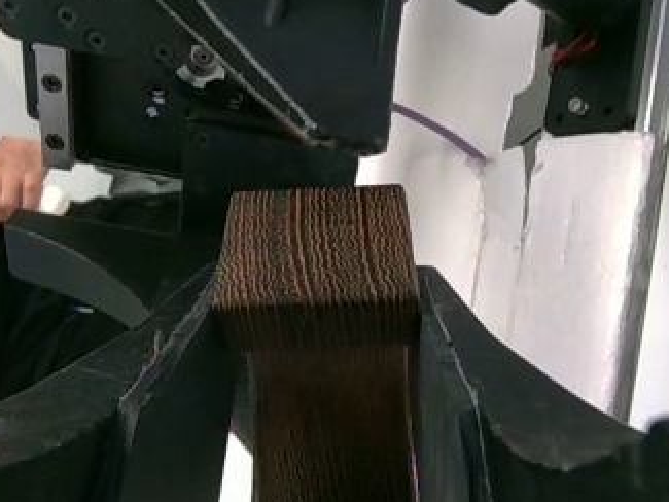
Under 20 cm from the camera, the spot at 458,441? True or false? True.
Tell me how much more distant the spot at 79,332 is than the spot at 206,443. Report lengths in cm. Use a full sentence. The difference in camera distance, the spot at 79,332 minus the spot at 206,443, is 103.3 cm.
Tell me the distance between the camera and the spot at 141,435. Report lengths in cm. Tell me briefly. The spot at 141,435 is at a depth of 8.2 cm.
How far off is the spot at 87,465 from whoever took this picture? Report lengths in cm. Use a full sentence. Relative to the camera, the spot at 87,465 sits at a depth of 6.9 cm.
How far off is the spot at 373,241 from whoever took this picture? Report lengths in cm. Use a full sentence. The distance between the lens and the spot at 373,241 is 12.8 cm.
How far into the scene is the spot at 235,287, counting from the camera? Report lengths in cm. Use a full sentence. Looking through the camera, the spot at 235,287 is about 12.1 cm away.
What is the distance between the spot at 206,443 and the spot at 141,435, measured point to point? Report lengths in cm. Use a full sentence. Taking depth into account, the spot at 206,443 and the spot at 141,435 are 3.4 cm apart.
